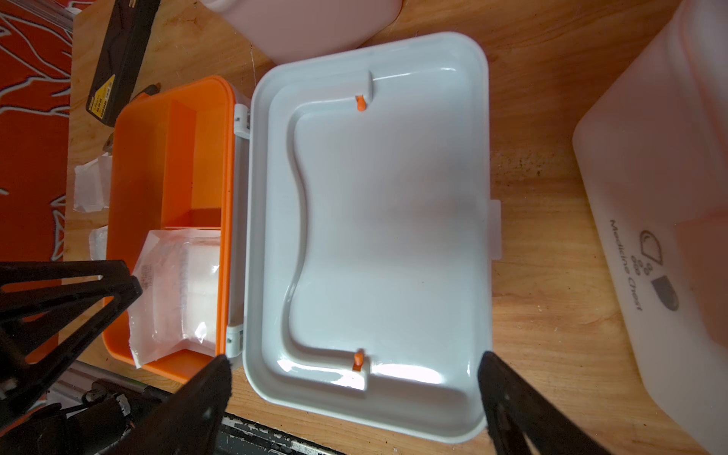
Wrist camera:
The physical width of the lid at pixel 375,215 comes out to 17 cm.
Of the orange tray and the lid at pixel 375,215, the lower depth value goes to the lid.
